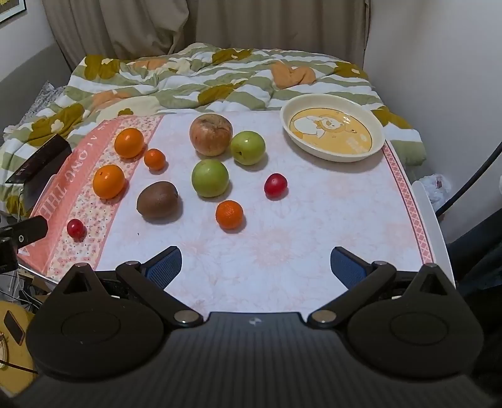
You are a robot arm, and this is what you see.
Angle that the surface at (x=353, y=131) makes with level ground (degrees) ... 2°
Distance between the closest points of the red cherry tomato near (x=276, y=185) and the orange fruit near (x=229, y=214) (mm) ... 48 mm
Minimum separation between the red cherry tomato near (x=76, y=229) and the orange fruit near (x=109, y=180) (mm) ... 52 mm
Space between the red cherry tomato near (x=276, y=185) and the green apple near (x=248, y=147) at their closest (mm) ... 39 mm
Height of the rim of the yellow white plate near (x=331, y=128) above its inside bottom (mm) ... 29 mm
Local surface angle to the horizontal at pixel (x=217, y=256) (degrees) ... 0°
